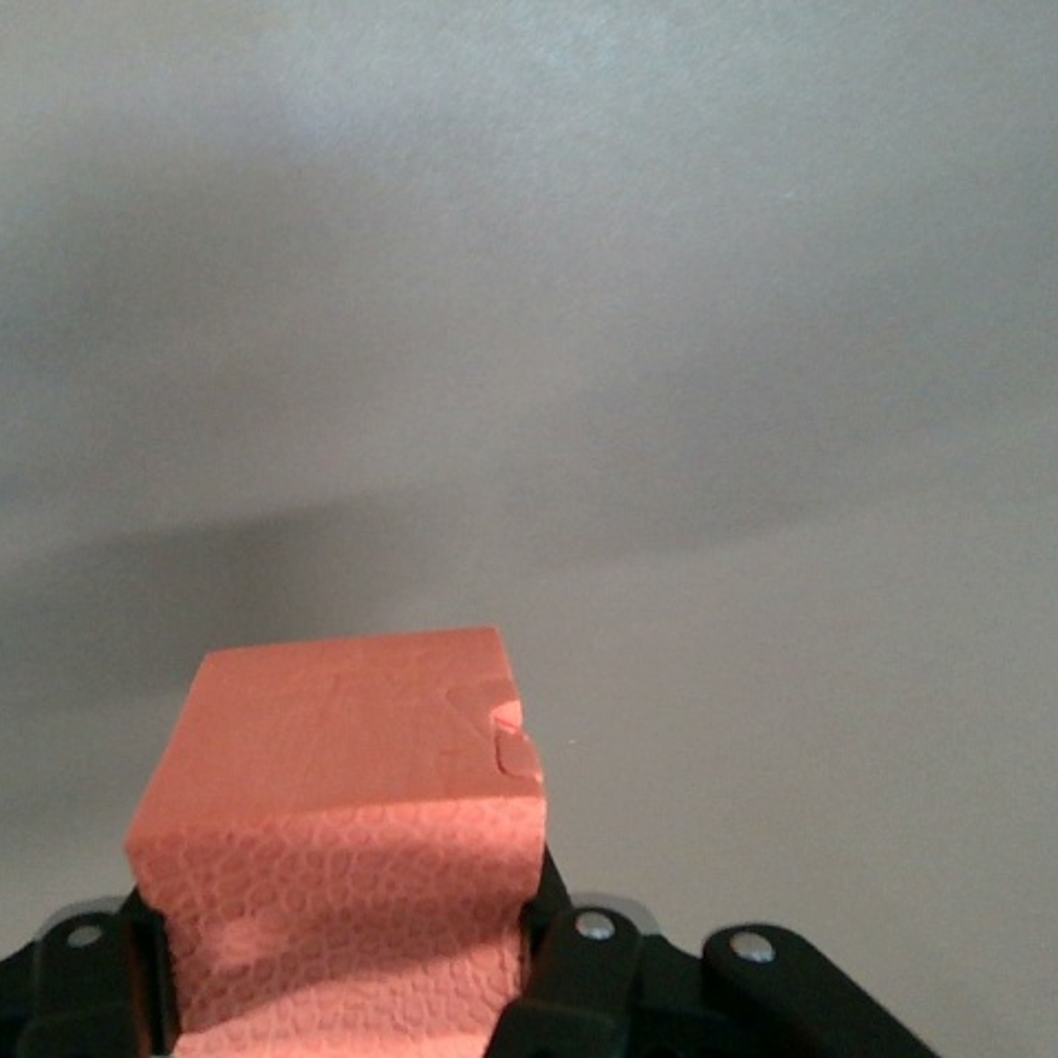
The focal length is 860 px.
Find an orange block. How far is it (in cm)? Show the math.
Location: (336, 838)
Endpoints: (126, 843), (543, 843)
Span in pixels = 543 - 126 = 417 px
Real span ≈ 5.8 cm
Depth = focal length × real span / span in pixels = 860 × 5.8 / 417 = 12.0 cm
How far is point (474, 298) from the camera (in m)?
0.264
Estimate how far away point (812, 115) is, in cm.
24.7
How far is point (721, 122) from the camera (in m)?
0.246
